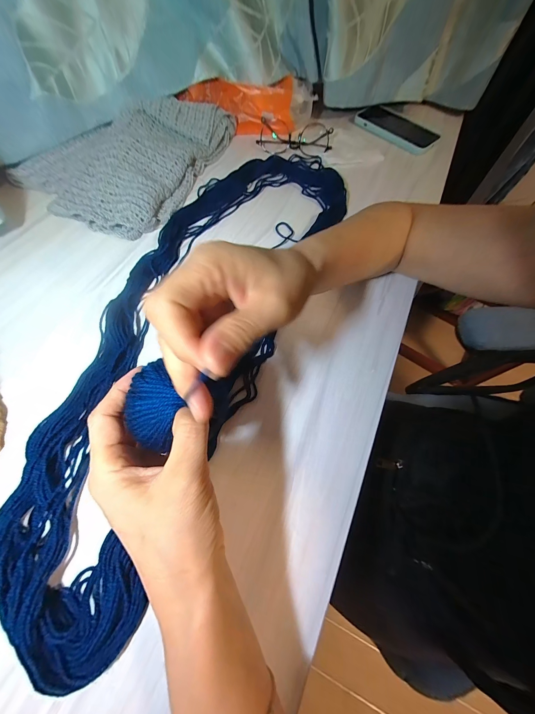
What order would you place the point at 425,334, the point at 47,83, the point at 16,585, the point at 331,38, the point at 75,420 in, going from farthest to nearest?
the point at 425,334
the point at 331,38
the point at 47,83
the point at 75,420
the point at 16,585

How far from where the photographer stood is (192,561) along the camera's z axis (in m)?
0.123

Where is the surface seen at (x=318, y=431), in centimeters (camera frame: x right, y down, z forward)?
(5.0, 7.2, 25.0)

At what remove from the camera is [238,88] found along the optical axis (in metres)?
0.444

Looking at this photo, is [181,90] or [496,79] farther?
[496,79]

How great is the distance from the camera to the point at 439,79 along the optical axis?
0.531 metres

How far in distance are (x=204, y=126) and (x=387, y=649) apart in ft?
2.946

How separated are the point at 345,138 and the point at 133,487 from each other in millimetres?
641

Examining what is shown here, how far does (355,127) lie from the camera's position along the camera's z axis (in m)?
0.522

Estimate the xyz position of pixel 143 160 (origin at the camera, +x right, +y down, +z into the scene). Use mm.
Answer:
(-182, -288, 377)

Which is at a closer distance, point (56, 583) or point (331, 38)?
point (56, 583)

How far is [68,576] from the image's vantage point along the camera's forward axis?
0.196 metres

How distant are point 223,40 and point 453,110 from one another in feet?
1.636

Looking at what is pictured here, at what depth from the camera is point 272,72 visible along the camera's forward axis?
0.437 meters

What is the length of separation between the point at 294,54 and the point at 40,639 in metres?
0.795

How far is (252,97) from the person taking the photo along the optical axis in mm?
443

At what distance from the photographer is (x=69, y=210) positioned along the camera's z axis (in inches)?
14.00

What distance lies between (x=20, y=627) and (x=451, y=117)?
3.192ft

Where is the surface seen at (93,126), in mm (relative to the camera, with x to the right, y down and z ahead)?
(-297, -394, 438)

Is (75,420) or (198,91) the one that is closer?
(75,420)

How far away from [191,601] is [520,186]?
1587mm

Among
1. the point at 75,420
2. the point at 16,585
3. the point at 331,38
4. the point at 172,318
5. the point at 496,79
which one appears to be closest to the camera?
the point at 172,318

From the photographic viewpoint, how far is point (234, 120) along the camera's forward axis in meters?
0.459
